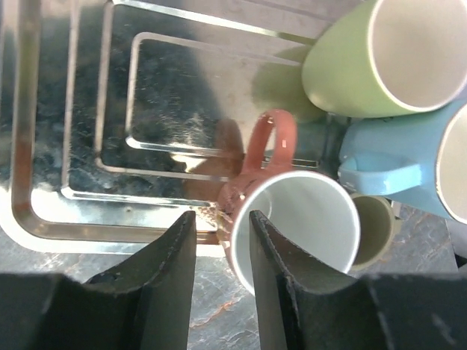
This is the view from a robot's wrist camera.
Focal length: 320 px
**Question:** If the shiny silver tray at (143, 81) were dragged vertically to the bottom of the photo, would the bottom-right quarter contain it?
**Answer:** no

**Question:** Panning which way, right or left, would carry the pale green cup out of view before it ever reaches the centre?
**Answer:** left

